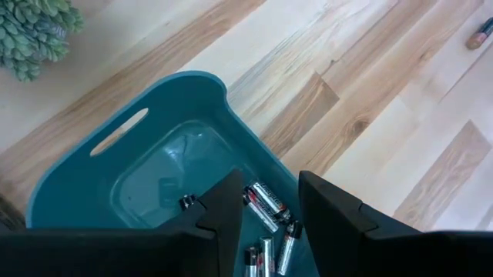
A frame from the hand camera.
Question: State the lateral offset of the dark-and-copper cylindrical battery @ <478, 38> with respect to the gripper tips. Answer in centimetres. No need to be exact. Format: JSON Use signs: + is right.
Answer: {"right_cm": 27}

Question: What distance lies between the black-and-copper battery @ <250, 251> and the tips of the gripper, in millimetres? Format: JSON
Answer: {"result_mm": 143}

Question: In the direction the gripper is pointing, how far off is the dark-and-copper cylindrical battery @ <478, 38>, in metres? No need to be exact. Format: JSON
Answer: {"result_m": 0.23}

